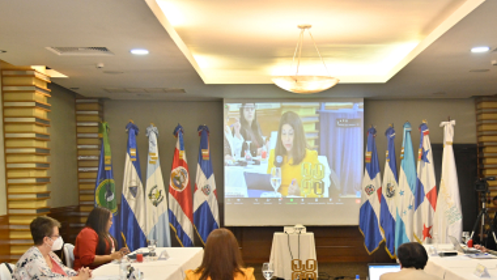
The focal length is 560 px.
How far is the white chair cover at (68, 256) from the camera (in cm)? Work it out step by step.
Edge pixels: (69, 243), (69, 267)
Physical span: about 24.7 cm
Span in pixels = 267 - 243 = 24 px
Distance from the camera = focal length * physical span / span in pixels = 560 * 24.7 / 24 = 576.3 cm
